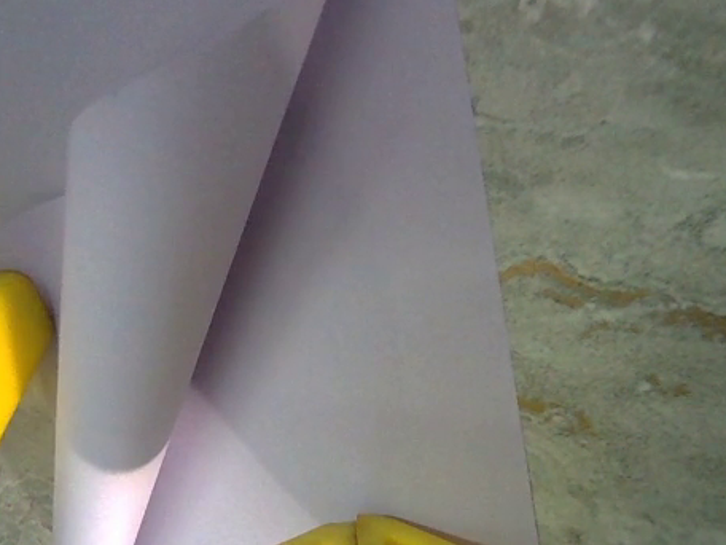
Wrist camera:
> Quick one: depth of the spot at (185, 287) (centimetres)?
About 9.5 cm.
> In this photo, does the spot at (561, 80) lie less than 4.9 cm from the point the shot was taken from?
No.
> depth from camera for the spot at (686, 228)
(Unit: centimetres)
About 6.3 cm.
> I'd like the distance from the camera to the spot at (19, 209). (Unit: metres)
About 0.116 m.
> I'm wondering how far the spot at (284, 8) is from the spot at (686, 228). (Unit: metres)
About 0.053 m.
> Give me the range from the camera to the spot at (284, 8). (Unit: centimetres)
About 7.9 cm.
